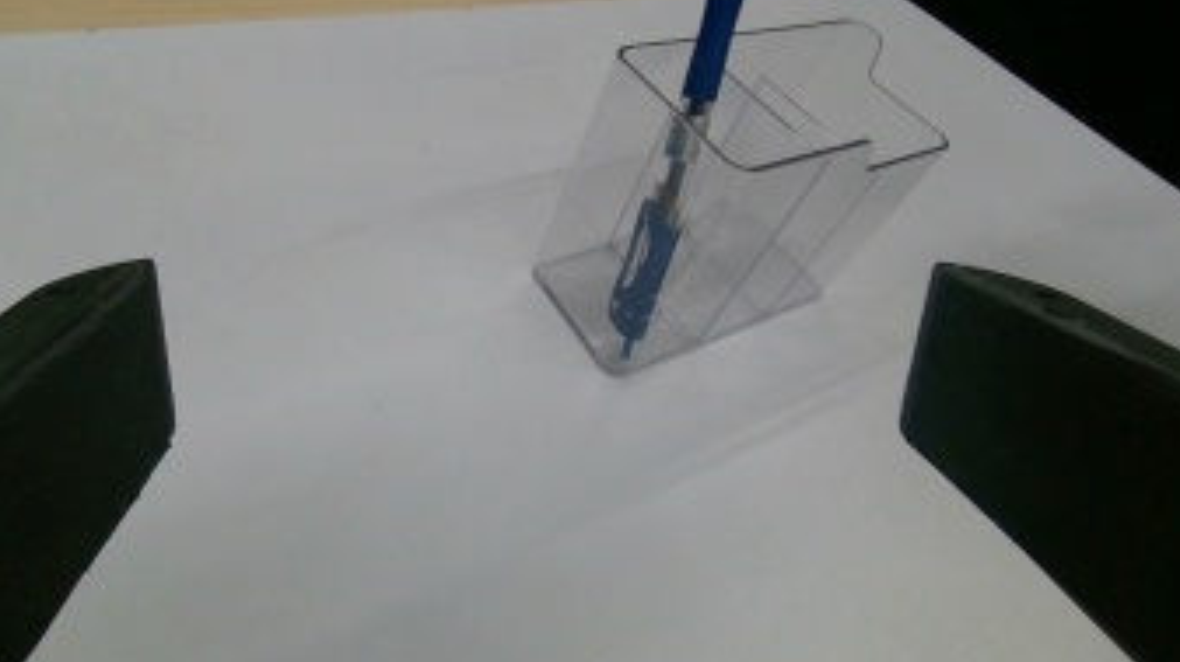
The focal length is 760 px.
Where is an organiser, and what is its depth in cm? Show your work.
Position in the image: (782, 120)
Edges: (544, 285), (870, 75)
Size in pixels = √((870 − 544)² + (285 − 75)²) = 388 px
Actual size ≈ 15.4 cm
Depth = focal length × actual size / size in pixels = 760 × 15.4 / 388 = 30.2 cm
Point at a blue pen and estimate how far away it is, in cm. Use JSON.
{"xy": [660, 225], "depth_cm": 24.1}
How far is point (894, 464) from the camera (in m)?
0.28
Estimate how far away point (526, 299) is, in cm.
30.0
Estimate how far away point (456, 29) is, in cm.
42.3
